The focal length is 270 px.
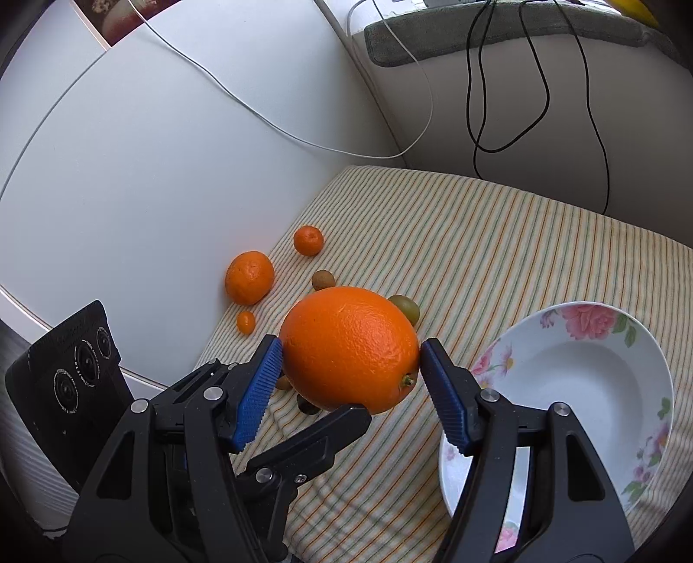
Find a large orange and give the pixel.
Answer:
[347, 347]

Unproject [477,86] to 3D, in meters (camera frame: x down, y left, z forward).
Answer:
(-0.252, -0.174, 0.263)

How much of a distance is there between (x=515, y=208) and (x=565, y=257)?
7.4cm

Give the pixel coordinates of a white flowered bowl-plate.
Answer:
(585, 368)

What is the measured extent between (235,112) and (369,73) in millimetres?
244

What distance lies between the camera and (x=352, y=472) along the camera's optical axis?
166 mm

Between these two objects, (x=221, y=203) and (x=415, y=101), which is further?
(x=415, y=101)

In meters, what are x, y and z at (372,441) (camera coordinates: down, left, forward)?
(0.130, -0.019, 0.177)

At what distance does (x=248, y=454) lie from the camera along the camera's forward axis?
212mm

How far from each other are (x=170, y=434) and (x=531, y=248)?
269 mm

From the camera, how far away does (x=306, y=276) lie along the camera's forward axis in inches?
12.45

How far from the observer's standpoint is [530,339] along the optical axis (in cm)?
14.3

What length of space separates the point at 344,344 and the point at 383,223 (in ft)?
0.725

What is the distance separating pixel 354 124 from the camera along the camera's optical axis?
41.3 centimetres

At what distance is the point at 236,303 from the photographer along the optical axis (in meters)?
0.324

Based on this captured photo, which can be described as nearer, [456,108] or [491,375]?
[491,375]

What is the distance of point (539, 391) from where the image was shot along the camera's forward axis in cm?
13.4

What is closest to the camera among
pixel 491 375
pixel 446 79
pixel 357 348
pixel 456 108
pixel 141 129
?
pixel 357 348

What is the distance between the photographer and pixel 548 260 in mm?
184
